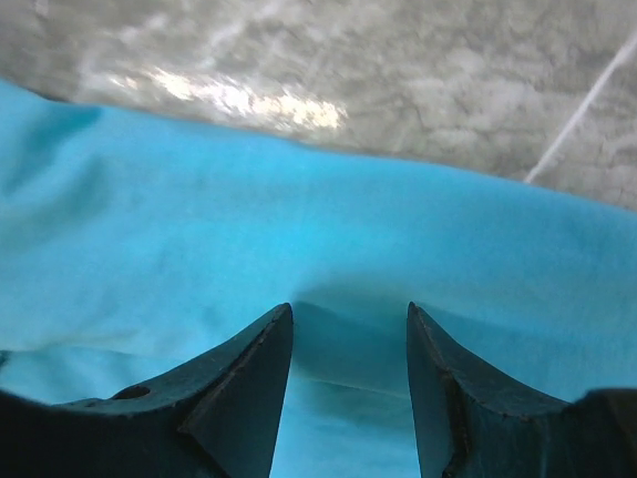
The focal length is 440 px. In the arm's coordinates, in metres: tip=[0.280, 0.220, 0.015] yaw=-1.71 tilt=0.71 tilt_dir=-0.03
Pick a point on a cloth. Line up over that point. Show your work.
Cloth: pixel (153, 232)
Spot straight below the gripper: (348, 315)
Gap right in the picture ≈ -0.067 m
Gap up in the picture ≈ 0.029 m
Picture right, in the arm's axes = (cos(yaw), sin(yaw)) = (cos(-1.71), sin(-1.71)) = (-0.139, -0.990)
Picture up, in the arm's axes = (-sin(yaw), cos(yaw)) = (0.990, -0.139)
Move = gap right × picture right + gap up × picture up = -0.067 × (-0.139, -0.990) + 0.029 × (0.990, -0.139) = (0.038, 0.062) m
New position = tip + move = (0.280, 0.220) + (0.038, 0.062) = (0.318, 0.282) m
Length of the move = √(0.038² + 0.062²) = 0.073 m
Lined up to begin with (within 0.02 m)? 0.073 ≥ 0.02, so no
